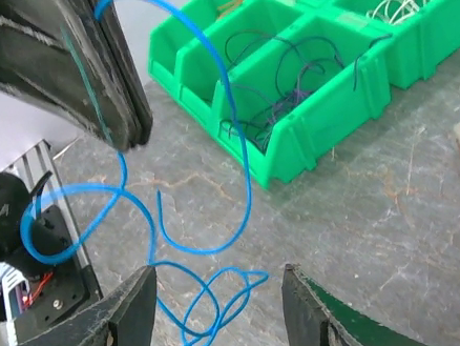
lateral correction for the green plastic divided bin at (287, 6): Right.
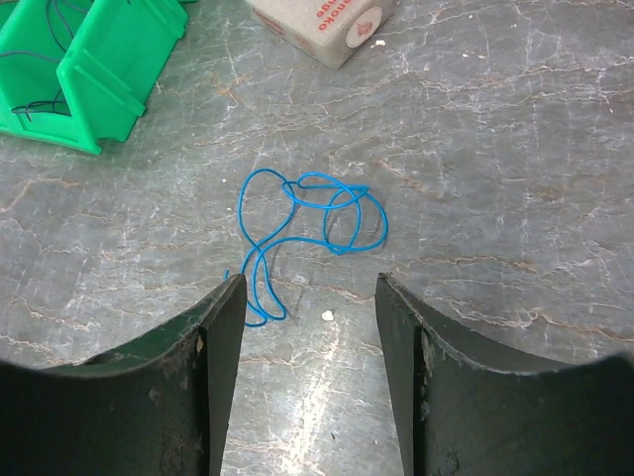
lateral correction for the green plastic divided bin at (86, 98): Left.
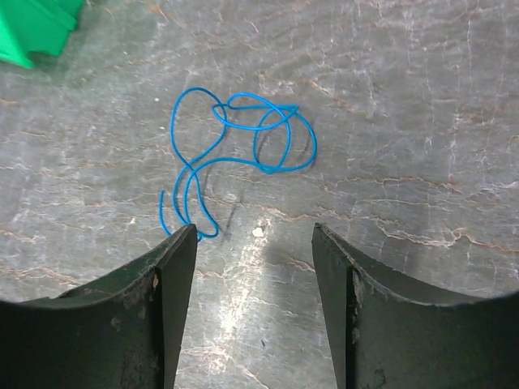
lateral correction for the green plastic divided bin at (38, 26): Left.
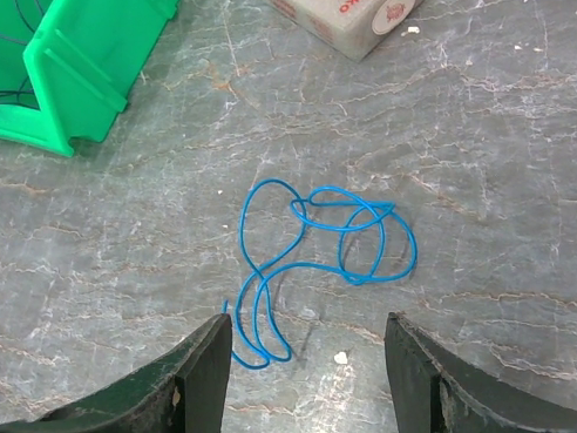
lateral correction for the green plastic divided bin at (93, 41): Left.
